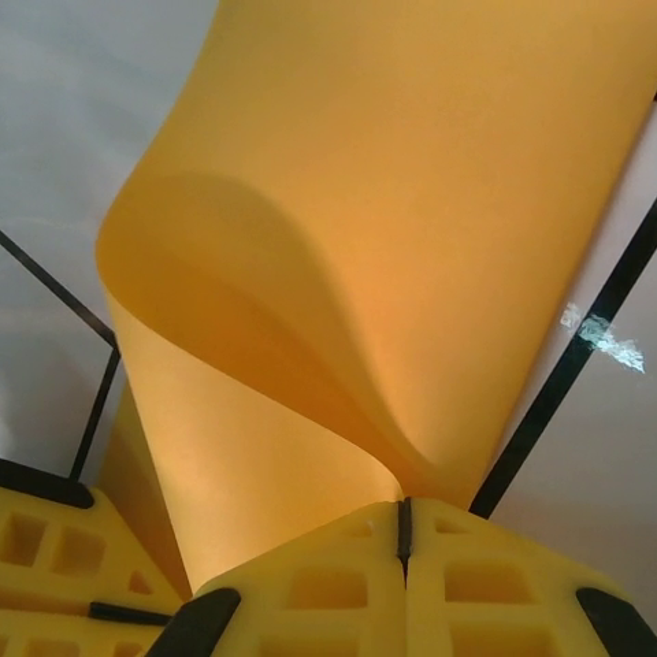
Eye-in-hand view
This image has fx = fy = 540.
What lateral and vertical jog brings the TCP onto the line toward the sheet near 409,233? Roughly is fine. Use a full sentence.
You point straight at the sheet near 409,233 after moving 1 mm to the right and 45 mm up.
How much farther forward along the approach axis is the sheet near 409,233 than the fingertips? Roughly is fine. Use a full sentence.
The fingertips would draw level with the sheet near 409,233 after a forward move of 29 mm.
